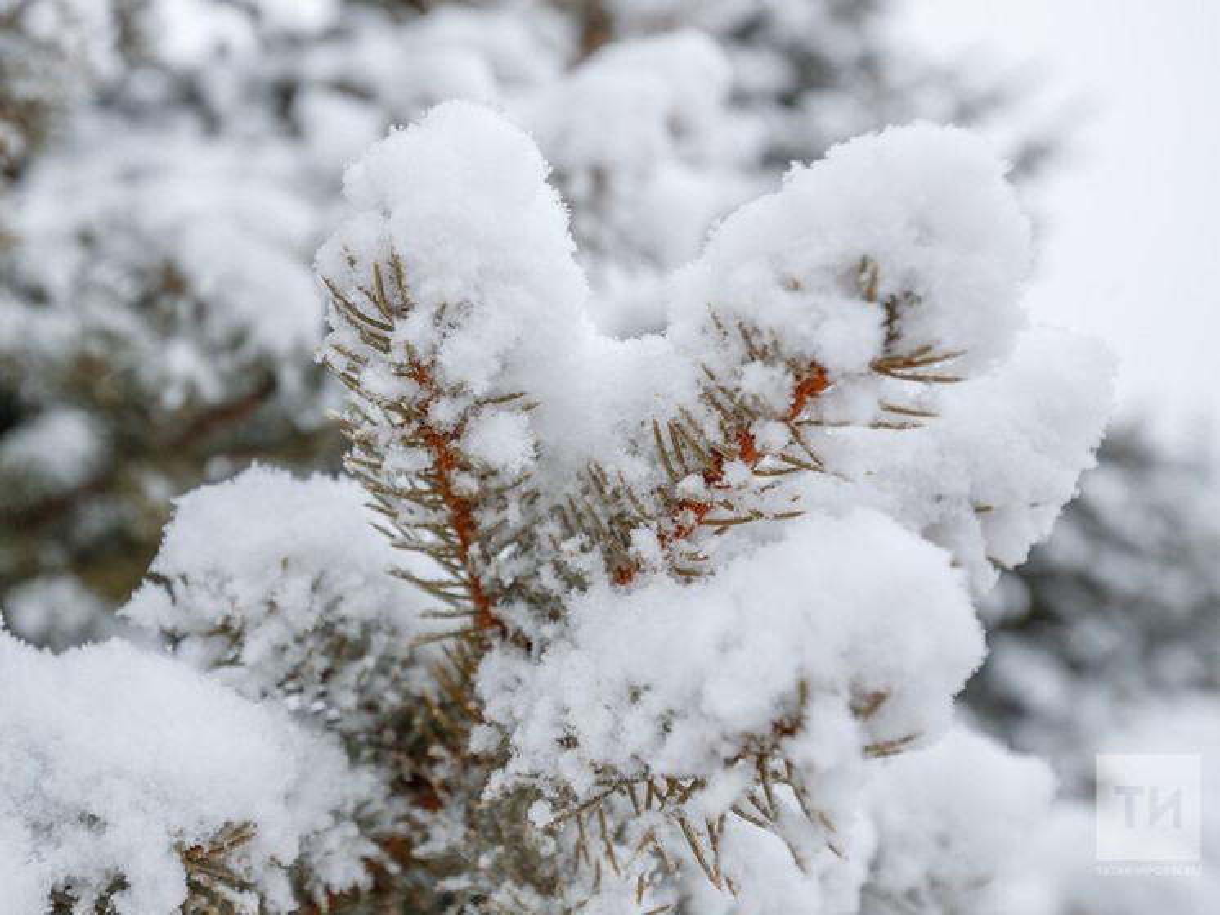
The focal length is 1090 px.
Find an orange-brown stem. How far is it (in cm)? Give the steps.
Position in the image: (453, 500)
Endpoints: (417, 362), (489, 627)
Span in pixels = sqrt((489 - 417)**2 + (627 - 362)**2) = 275 px
Real span ~ 5.2 cm
Distance = focal length * real span / span in pixels = 1090 * 5.2 / 275 = 20.6 cm
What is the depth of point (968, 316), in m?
0.165
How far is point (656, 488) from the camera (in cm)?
20.0
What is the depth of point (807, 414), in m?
0.183
